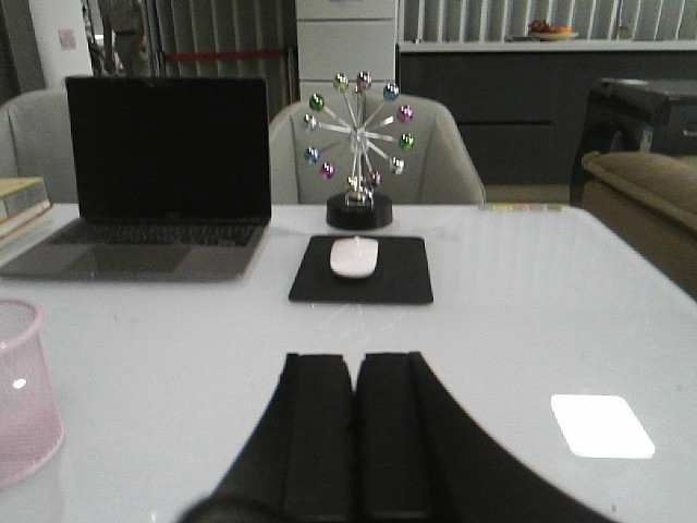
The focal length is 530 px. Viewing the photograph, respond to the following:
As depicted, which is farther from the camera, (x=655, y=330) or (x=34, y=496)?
(x=655, y=330)

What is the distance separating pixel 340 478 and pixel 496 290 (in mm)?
553

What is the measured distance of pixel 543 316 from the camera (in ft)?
1.793

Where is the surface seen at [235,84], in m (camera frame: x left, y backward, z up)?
(0.171, -0.782, 0.242)

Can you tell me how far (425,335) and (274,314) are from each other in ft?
0.560

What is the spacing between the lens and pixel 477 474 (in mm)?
76

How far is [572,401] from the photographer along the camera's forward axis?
42.2 centimetres

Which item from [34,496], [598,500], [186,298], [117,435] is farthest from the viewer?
[186,298]

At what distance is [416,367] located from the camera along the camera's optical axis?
10.7cm

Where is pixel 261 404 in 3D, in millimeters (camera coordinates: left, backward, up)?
(75, -441, -127)

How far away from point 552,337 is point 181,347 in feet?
1.194

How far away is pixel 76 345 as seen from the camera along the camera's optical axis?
0.553 meters

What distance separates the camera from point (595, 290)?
59.2cm

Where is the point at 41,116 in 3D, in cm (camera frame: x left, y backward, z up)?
(65.1, -112.6, 28.1)

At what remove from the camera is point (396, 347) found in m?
0.511

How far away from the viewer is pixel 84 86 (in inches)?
30.58

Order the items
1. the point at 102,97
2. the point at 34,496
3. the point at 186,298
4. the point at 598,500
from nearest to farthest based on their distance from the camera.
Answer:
the point at 598,500, the point at 34,496, the point at 186,298, the point at 102,97

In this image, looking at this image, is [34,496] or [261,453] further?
[34,496]

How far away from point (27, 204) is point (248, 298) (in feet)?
1.320

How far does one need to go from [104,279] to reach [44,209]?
25.0 cm

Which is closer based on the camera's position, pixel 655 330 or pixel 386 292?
pixel 655 330

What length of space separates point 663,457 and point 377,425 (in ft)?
1.168

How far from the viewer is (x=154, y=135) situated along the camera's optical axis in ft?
2.660
